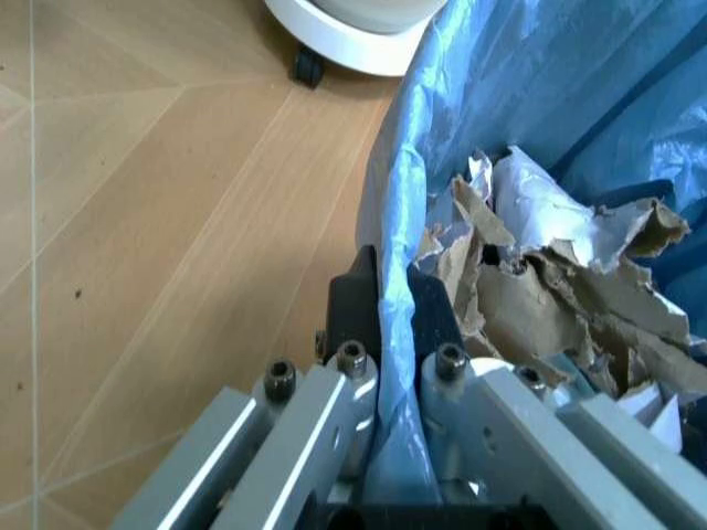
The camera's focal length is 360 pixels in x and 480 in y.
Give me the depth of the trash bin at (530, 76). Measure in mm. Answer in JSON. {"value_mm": 191}
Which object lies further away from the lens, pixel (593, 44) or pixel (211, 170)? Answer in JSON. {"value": "pixel (211, 170)"}
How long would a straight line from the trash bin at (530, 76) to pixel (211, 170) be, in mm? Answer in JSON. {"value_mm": 439}
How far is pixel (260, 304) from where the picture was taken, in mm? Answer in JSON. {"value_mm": 449}
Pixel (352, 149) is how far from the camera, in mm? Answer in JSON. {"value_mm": 594}
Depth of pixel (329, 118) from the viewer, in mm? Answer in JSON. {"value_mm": 610}
